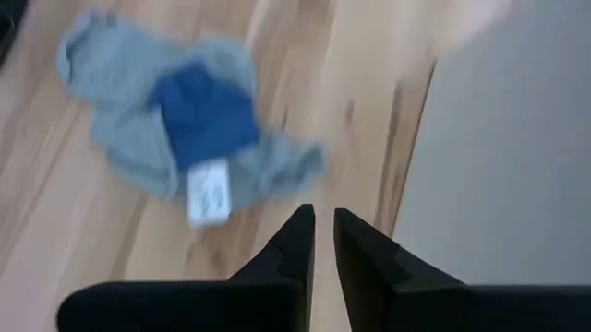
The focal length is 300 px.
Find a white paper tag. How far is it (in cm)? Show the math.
Location: (208, 180)
Edge pixels: (187, 194), (229, 191)
Apparent size = √((229 - 187)² + (194 - 191)²) = 42 px
Physical size ≈ 3.6 cm
Distance from the camera = focal length × physical size / apparent size = 300 × 3.6 / 42 = 25.7 cm
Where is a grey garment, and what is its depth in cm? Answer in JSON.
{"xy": [114, 59], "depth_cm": 26.8}
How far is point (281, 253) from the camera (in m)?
0.069
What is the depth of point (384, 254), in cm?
7.0
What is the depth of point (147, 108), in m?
0.254
